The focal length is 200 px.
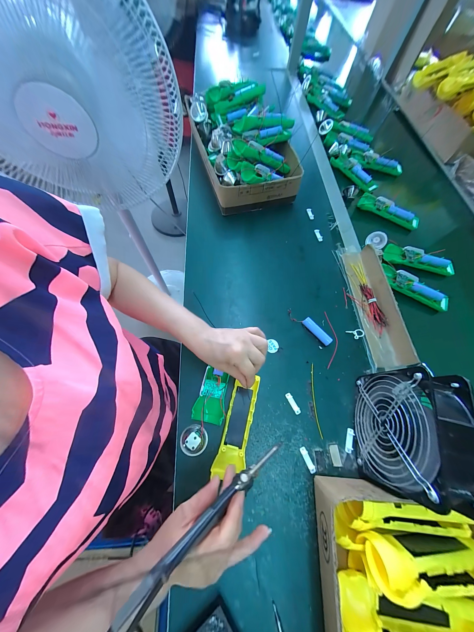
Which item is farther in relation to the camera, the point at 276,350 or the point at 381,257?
the point at 381,257

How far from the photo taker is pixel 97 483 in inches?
7.43

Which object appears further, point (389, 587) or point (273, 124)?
point (273, 124)

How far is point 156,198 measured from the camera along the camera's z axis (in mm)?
1349

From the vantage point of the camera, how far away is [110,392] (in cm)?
20.0

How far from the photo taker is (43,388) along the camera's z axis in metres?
0.153

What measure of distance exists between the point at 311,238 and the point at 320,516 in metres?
0.546

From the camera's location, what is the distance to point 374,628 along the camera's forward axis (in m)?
0.228

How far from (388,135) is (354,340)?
1.145m

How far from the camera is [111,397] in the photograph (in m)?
0.200

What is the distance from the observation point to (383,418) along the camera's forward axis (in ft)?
0.959

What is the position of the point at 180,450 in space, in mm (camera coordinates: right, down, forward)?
(-94, 223, 330)

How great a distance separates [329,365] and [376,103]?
150.6 cm

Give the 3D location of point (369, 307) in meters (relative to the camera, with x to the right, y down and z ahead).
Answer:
(0.293, -0.019, 0.440)

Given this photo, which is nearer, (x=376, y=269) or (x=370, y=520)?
(x=370, y=520)

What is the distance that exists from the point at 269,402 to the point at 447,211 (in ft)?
3.183

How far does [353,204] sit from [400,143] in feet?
1.960

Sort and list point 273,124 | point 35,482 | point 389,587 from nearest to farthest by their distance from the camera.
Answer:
point 35,482, point 389,587, point 273,124

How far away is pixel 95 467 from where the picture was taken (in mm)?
187

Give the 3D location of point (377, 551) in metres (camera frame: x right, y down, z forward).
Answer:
(0.167, 0.279, 0.236)

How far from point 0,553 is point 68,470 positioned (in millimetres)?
49

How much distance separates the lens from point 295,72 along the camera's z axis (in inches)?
40.08

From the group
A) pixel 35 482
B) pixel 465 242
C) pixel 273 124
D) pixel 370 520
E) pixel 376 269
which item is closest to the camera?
pixel 35 482
